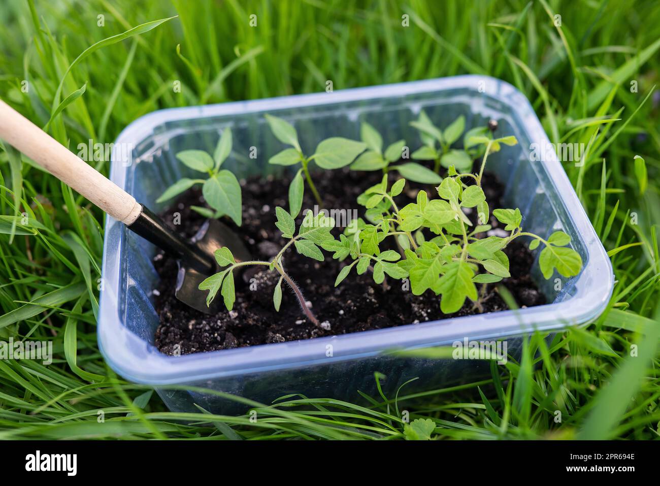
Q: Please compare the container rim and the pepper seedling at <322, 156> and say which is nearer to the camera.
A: container rim
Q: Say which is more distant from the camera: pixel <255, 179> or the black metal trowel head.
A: pixel <255, 179>
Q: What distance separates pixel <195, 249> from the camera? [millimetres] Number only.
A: 340
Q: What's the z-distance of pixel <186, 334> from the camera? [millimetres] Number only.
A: 334
